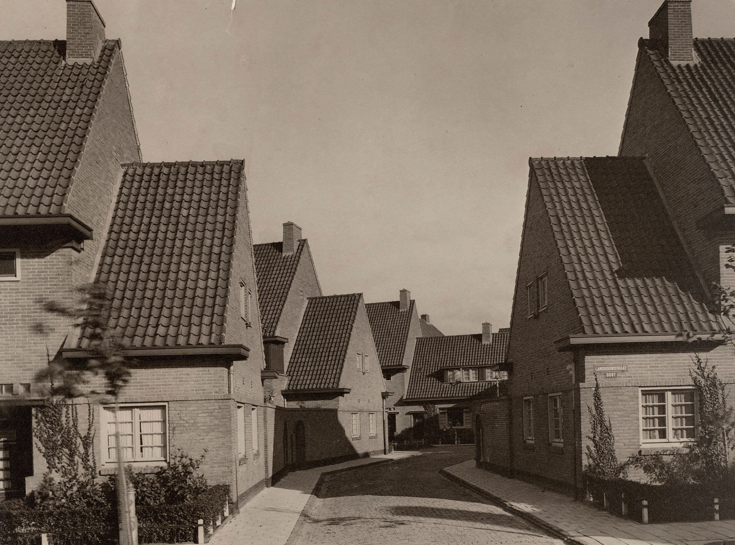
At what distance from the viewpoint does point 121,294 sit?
1561cm

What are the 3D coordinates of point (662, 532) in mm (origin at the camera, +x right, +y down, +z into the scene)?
(5120, 4511, 12614)

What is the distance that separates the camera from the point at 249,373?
740 inches

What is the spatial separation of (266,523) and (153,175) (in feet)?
30.1

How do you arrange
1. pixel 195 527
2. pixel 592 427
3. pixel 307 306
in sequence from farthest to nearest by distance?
1. pixel 307 306
2. pixel 592 427
3. pixel 195 527

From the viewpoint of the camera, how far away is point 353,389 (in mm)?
33458

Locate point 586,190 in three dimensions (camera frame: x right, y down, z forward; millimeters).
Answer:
(5885, -2220, 19561)

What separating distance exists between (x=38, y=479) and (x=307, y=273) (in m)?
21.9

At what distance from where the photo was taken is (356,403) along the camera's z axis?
1342 inches

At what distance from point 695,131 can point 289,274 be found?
18.6m

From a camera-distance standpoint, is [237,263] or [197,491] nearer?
[197,491]

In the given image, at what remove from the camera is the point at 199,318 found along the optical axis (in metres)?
15.1

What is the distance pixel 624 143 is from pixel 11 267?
1756 centimetres

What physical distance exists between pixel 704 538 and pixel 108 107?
1574 cm

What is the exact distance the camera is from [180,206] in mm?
17681

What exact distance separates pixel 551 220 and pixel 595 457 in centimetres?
599

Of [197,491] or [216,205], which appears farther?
[216,205]

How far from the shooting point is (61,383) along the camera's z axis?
14.1 m

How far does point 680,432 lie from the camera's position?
52.6ft

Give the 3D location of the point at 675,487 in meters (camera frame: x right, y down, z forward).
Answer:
(5.74, 4.01, 13.58)

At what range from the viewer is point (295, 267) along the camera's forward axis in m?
32.4

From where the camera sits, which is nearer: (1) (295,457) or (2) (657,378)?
(2) (657,378)

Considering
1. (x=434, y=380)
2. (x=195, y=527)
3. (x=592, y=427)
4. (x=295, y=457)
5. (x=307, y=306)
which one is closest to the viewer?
(x=195, y=527)
